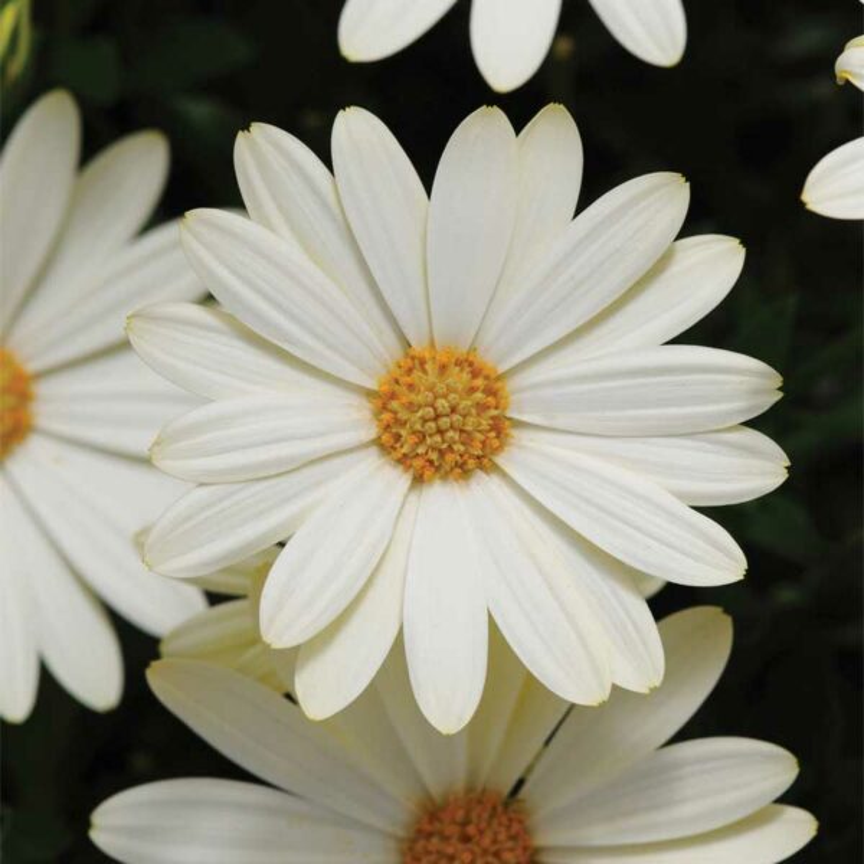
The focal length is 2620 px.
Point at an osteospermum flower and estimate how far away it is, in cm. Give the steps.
Pixel: (452, 412)
Edge pixels: (187, 251), (740, 556)
Span in pixels = √((740 − 187)² + (556 − 251)²) = 632 px
True span ≈ 5.9 cm
Depth = focal length × true span ÷ span in pixels = 2620 × 5.9 ÷ 632 = 24.5 cm
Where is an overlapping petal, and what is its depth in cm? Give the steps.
Pixel: (588, 267)
Edge pixels: (488, 359), (683, 179)
Span in pixels = √((683 − 488)² + (359 − 179)²) = 265 px
True span ≈ 2.5 cm
Depth = focal length × true span ÷ span in pixels = 2620 × 2.5 ÷ 265 = 24.7 cm
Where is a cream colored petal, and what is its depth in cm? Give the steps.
Pixel: (229, 827)
Edge pixels: (91, 818), (393, 838)
Span in pixels = √((393 − 91)² + (838 − 818)²) = 303 px
True span ≈ 3.0 cm
Depth = focal length × true span ÷ span in pixels = 2620 × 3.0 ÷ 303 = 25.9 cm
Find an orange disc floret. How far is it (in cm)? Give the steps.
Pixel: (442, 412)
Edge pixels: (379, 386), (506, 439)
Span in pixels = √((506 − 379)² + (439 − 386)²) = 138 px
True span ≈ 1.4 cm
Depth = focal length × true span ÷ span in pixels = 2620 × 1.4 ÷ 138 = 26.6 cm
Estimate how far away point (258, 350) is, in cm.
24.8
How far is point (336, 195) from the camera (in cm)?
24.6
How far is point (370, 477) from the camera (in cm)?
25.3
